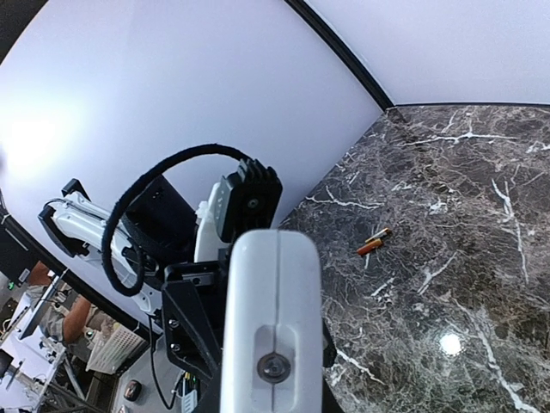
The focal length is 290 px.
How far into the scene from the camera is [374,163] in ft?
2.009

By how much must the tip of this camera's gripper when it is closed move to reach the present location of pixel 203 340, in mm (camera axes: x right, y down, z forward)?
(-36, 22, 58)

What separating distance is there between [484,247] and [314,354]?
32.6 cm

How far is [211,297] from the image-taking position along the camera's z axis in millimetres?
190

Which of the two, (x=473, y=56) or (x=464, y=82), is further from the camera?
(x=464, y=82)

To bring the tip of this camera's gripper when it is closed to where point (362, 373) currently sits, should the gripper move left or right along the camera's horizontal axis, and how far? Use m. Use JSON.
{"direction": "right", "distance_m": 0.112}

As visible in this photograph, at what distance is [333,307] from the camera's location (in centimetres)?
41.7

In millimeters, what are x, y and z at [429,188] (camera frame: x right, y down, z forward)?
(260, -29, 423)

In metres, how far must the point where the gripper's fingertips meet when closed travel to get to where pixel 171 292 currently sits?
0.101

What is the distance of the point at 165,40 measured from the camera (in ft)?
2.090

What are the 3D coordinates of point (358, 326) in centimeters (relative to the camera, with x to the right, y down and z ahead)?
(12.1, 15.7, 35.4)

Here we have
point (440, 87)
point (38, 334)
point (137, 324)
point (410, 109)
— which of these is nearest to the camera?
point (440, 87)

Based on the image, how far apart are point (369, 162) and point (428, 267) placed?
13.75 inches

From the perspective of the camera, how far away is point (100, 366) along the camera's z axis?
2.901ft

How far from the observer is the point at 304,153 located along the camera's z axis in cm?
78.1

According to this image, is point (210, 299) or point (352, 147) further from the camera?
point (352, 147)

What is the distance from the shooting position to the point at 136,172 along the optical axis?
709 millimetres

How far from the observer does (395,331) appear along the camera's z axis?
0.305 meters

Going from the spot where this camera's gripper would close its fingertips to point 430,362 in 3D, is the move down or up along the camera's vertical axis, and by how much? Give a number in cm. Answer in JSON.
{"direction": "down", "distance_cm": 10.9}

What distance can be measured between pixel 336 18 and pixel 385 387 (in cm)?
79.1

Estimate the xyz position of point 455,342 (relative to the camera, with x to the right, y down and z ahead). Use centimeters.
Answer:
(19.3, 13.8, 23.6)

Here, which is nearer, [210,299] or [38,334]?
[210,299]

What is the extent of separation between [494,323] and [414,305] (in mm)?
107

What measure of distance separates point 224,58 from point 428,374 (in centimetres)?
75.6

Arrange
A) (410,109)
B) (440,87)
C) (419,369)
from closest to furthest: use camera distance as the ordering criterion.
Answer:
(419,369), (440,87), (410,109)

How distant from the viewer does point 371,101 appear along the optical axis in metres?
0.787

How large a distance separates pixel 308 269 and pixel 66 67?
33.20 inches
